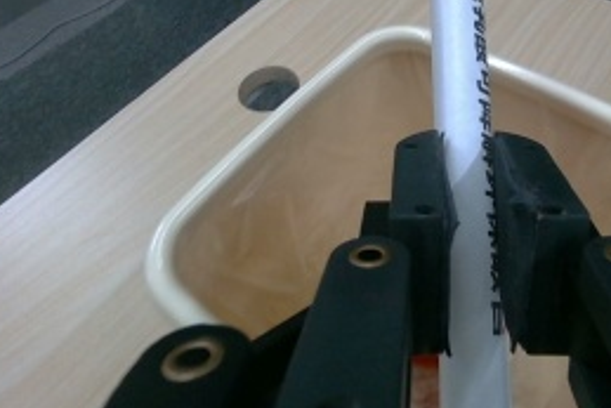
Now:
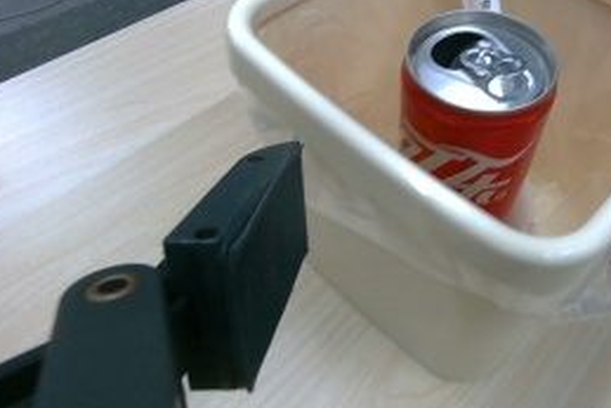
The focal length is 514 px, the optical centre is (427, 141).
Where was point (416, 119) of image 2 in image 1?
hidden
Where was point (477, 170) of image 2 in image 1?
hidden
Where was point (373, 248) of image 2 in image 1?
out of view
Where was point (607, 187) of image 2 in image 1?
hidden
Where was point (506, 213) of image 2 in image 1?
hidden
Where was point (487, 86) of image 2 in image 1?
hidden
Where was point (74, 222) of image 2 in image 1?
[59, 393]
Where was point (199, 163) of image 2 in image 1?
hidden
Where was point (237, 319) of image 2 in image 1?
on the gripper
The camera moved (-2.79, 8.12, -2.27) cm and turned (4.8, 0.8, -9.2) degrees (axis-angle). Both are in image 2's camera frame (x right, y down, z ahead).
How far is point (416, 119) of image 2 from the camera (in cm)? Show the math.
Match in image 1: hidden, so can't triangulate
Estimated depth: about 18.1 cm
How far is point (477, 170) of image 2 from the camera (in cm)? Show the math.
Match in image 1: hidden, so can't triangulate
Estimated depth: about 18.5 cm
